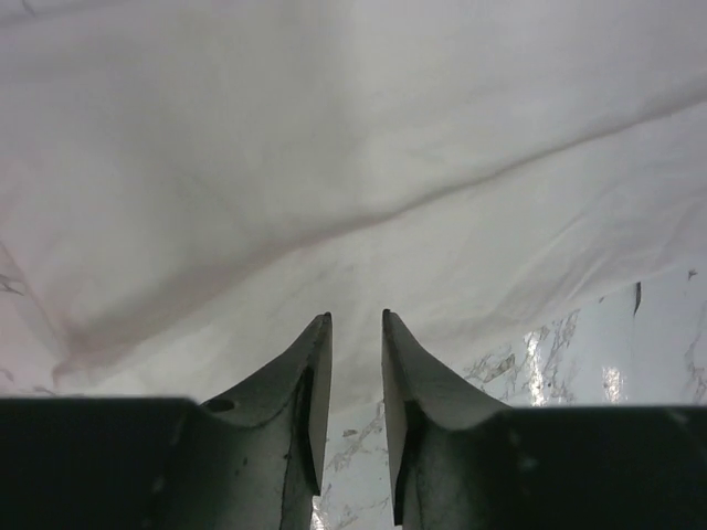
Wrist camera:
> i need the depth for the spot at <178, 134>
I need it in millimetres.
176 millimetres.
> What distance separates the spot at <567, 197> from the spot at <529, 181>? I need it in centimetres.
3.0 centimetres.
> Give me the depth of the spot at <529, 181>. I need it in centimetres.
24.0 centimetres.
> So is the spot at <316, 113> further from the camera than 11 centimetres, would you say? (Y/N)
Y.
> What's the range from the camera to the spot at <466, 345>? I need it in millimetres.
266 millimetres.
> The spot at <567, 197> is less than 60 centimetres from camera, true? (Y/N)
Y.
